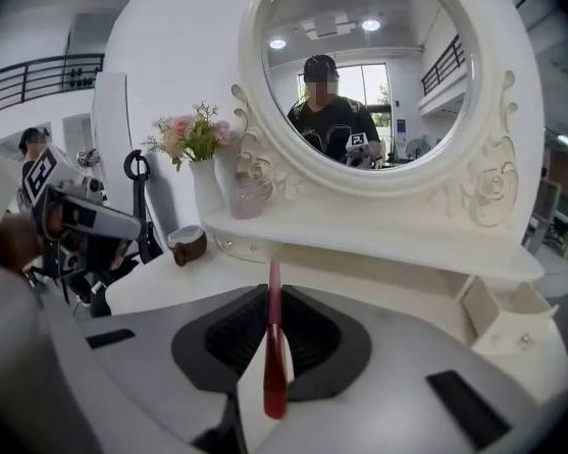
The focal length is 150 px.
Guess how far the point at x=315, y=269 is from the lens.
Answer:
0.317 meters
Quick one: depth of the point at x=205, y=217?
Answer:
0.383 meters
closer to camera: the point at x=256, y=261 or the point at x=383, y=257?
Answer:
the point at x=383, y=257
